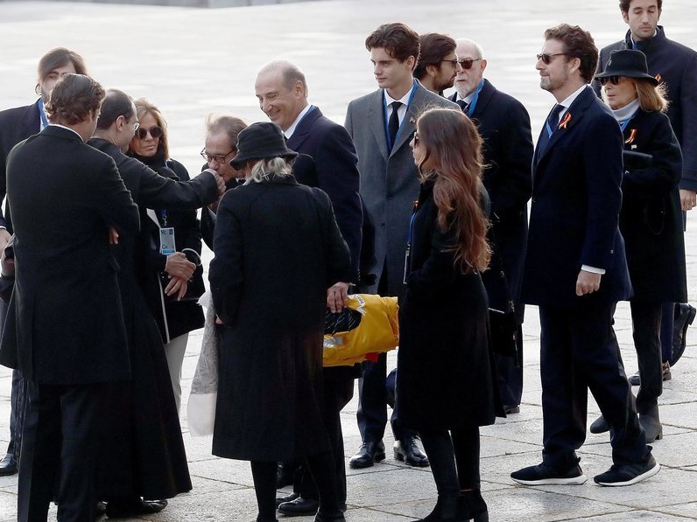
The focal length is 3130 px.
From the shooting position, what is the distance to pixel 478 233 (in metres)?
11.7

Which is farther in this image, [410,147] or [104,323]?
[410,147]

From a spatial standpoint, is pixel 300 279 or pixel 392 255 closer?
pixel 300 279

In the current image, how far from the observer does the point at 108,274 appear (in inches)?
458

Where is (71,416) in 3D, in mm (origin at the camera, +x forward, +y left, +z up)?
(11676, 1036, -583)

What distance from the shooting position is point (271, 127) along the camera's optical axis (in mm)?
11586

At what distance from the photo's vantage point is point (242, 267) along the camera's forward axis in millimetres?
11403

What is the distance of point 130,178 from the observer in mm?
12095

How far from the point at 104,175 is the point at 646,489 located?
2.83 m

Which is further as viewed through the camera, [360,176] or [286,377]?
[360,176]

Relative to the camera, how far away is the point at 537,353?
17.8 m

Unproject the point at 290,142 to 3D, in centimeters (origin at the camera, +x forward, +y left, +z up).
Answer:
(1301, 24, 50)

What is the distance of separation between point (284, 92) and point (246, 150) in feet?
4.88

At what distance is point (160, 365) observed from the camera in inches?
495

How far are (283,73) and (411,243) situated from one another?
1.31 meters

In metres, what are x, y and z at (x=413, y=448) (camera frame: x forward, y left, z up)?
(13.95, -0.29, -0.84)

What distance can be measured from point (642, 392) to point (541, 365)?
1.15 m

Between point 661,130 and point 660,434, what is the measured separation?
4.59 feet

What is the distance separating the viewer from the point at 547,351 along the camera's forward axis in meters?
13.5

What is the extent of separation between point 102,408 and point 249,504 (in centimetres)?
117

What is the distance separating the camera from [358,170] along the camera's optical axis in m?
14.3
